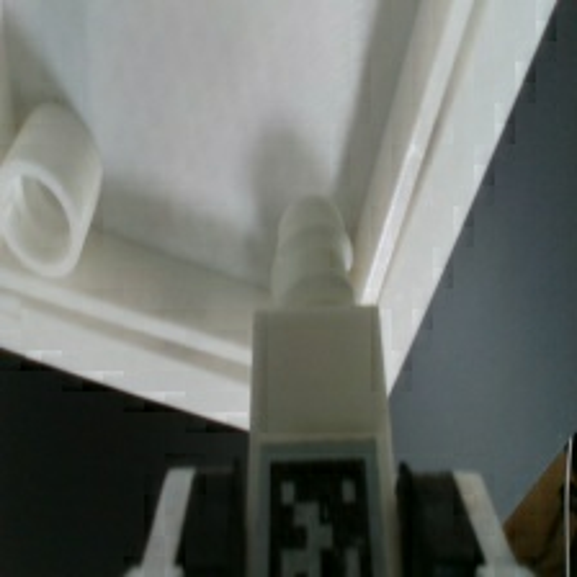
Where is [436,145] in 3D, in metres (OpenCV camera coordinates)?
(0.051, -0.028, 0.145)

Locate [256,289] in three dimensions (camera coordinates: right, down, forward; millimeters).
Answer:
(-17, 2, 193)

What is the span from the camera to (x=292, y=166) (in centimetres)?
17.2

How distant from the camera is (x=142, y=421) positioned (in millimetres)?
246

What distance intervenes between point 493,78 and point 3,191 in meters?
0.17

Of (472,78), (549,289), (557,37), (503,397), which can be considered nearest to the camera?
(472,78)

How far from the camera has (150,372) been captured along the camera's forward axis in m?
0.18

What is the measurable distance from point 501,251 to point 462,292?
0.069 feet

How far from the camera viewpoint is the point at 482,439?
0.26m

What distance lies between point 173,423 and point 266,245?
10.3 cm

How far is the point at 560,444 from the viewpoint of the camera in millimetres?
259

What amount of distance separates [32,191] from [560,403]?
281 millimetres

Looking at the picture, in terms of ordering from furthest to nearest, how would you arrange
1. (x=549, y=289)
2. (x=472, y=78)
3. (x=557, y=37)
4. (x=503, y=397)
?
(x=503, y=397)
(x=549, y=289)
(x=557, y=37)
(x=472, y=78)

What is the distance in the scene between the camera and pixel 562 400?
0.24 m

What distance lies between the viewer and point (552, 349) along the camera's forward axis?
0.23m

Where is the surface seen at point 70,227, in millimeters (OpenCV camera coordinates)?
(-89, -13, 164)

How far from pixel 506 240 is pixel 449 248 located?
5.3 cm

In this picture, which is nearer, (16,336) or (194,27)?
(194,27)

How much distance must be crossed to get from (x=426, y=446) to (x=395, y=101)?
146 mm

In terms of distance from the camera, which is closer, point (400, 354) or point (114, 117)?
point (114, 117)

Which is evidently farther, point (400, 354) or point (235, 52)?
point (400, 354)

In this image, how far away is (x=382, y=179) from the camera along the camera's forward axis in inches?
6.46

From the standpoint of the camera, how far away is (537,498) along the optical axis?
60.87 inches
